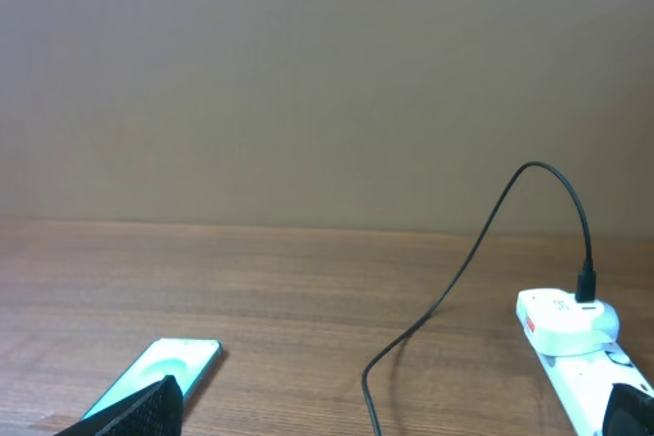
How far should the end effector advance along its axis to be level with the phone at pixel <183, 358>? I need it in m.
0.234 m
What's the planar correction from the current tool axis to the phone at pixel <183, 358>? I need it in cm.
left: 18.7 cm and down: 18.1 cm
